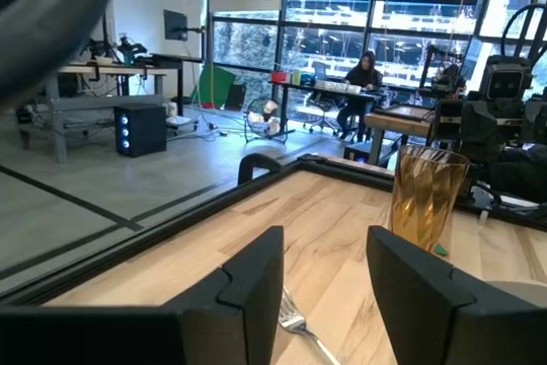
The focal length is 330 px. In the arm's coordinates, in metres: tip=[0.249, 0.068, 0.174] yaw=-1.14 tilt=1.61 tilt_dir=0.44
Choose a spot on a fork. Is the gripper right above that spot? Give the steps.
Fork: at (294, 323)
Going straight down, the gripper lands: below the picture
Offset right in the picture ~ -0.002 m
Offset up in the picture ~ 0.171 m
Picture right, in the arm's axes = (cos(yaw), sin(yaw)) = (cos(-1.14), sin(-1.14)) = (0.418, -0.909)
Picture up, in the arm's axes = (-sin(yaw), cos(yaw)) = (0.909, 0.418)
Move = offset right * picture right + offset up * picture up = -0.002 * (0.418, -0.909) + 0.171 * (0.909, 0.418) = (0.155, 0.073) m
Target = tip + move = (0.249, 0.068) + (0.155, 0.073) = (0.404, 0.141) m
Length of the move = sqrt(0.155**2 + 0.073**2) = 0.171 m
Lined up (within 0.02 m)? 0.171 >= 0.02, so no
